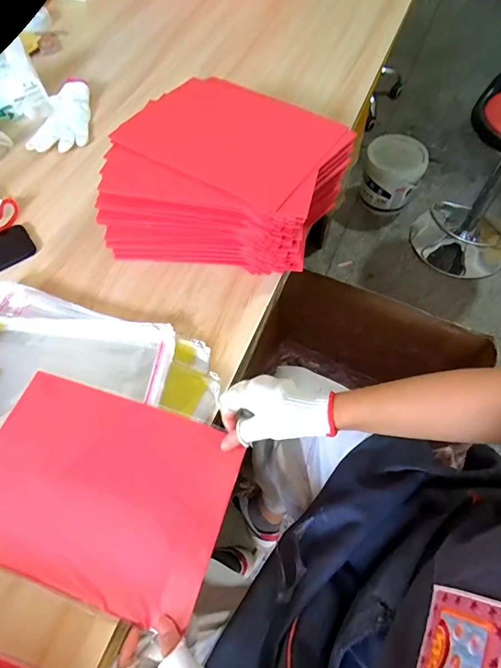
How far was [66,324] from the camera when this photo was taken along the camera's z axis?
550 millimetres

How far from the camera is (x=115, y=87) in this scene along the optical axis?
843mm

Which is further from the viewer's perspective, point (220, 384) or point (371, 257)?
point (371, 257)

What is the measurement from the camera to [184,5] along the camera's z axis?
3.496ft

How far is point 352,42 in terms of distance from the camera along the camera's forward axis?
93.1cm

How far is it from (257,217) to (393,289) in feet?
3.919

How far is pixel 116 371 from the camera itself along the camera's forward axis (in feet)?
1.707

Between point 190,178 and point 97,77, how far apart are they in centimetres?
54.9

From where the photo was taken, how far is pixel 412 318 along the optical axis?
973 millimetres

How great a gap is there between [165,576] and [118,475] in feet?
0.402

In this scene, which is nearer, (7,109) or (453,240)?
(7,109)

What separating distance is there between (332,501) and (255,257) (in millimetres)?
345

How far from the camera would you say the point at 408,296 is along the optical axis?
1.542 meters

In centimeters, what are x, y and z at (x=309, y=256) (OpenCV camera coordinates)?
(23.9, -31.7, 161.1)

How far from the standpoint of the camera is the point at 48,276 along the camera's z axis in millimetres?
610

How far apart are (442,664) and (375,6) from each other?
51.56 inches

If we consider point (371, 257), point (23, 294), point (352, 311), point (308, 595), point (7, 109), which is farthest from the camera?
point (371, 257)

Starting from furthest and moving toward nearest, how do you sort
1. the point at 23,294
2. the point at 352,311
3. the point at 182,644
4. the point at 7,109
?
1. the point at 352,311
2. the point at 7,109
3. the point at 23,294
4. the point at 182,644

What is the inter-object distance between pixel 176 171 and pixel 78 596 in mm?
517

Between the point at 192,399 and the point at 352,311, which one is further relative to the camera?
the point at 352,311

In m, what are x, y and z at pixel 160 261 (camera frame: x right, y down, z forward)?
(-0.140, -0.113, 0.619)

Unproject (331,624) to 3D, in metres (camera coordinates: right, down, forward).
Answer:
(0.087, 0.314, 0.427)

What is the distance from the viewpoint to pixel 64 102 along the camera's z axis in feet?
2.588
